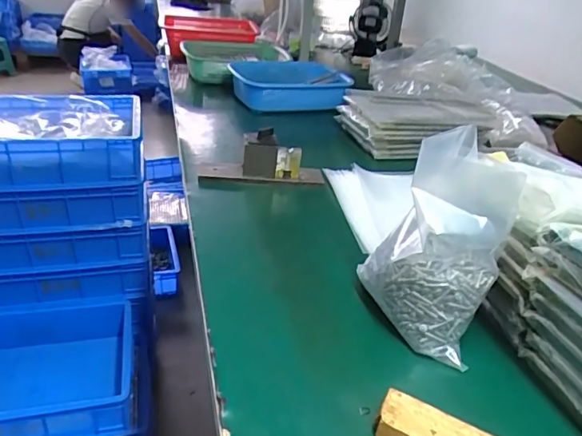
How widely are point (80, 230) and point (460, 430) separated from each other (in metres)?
0.914

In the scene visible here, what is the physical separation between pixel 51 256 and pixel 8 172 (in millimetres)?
214

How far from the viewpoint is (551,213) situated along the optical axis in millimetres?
435

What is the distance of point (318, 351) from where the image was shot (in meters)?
0.499

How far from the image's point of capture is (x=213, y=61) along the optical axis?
120.8cm

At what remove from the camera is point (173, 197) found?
1.988 metres

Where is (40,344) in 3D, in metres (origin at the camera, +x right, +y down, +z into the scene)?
(-0.594, 0.300, 1.157)

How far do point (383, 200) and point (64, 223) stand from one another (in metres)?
0.688

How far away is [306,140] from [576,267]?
0.785 meters

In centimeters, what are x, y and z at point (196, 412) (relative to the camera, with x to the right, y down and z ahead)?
(-24.0, 49.3, 123.5)

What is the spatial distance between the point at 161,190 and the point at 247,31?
0.882 meters

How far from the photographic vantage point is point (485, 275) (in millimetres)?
506

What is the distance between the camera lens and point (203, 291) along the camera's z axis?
0.569 metres

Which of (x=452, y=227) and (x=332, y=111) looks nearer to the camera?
(x=452, y=227)

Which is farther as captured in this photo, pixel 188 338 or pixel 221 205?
pixel 188 338

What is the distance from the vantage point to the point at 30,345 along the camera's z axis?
115.1 cm

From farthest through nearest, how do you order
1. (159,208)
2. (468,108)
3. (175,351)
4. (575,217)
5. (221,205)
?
(159,208), (175,351), (468,108), (221,205), (575,217)

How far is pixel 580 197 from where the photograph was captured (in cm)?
43.7

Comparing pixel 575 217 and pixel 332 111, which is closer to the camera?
pixel 575 217

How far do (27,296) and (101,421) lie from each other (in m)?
0.353

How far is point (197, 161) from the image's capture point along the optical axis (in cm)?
83.9

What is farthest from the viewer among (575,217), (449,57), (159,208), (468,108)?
(159,208)

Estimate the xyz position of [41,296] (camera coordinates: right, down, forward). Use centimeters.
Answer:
(-57.5, 18.2, 112.8)
